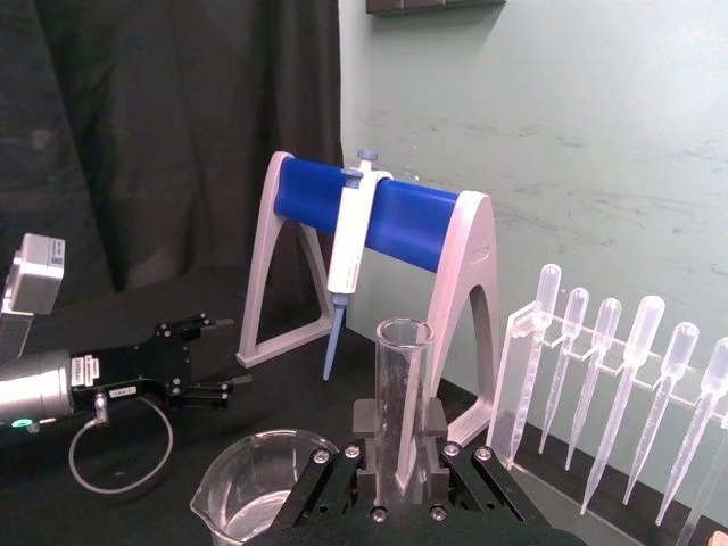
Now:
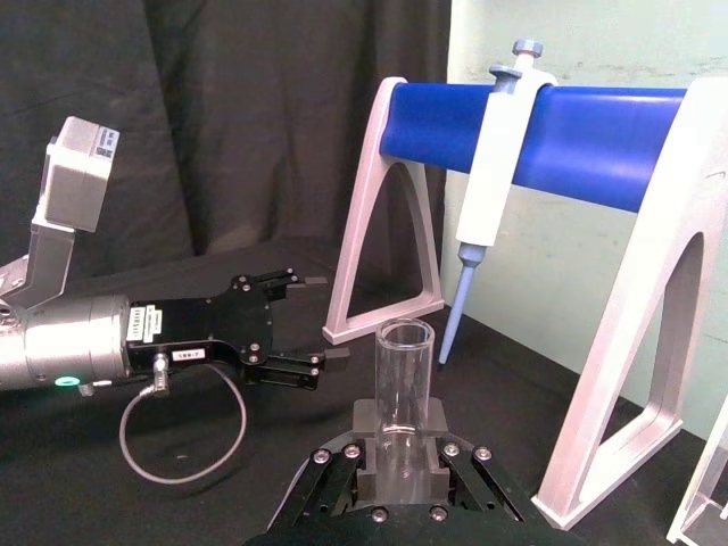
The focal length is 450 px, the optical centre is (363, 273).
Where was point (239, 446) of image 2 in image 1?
[167, 459]
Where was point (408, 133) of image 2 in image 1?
[295, 201]
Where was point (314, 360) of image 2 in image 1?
[224, 386]
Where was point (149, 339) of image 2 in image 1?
[90, 383]
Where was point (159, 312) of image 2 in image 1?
[96, 360]
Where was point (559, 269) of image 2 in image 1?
hidden
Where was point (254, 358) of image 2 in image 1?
[176, 390]
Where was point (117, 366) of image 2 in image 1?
[65, 407]
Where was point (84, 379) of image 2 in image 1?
[35, 419]
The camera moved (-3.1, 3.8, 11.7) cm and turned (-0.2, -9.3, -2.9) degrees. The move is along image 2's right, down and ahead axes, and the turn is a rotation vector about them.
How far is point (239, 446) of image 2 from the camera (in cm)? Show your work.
In image 1: (167, 459)
Lens distortion: small
Corrected for the turn = (167, 459) rotated by (0.2, 9.3, 2.9) degrees = (241, 439)
Parallax in y = 439 - 446 = -7 px, too small to triangulate
Depth by eye ≈ 36.6 cm
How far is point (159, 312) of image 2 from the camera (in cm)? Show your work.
In image 1: (96, 360)
Lens distortion: small
Corrected for the turn = (96, 360) rotated by (0.2, 9.3, 2.9) degrees = (183, 341)
Parallax in y = 341 - 312 = 29 px
Pixels from centre = 341 - 273 = 68 px
Depth = (focal length · move down - pixels from centre · move ahead) / parallax = (450 · 3.8 - 68 · 11.7) / 29 = (1710 - 795.6) / 29 = 914.4 / 29 = 31.5 cm
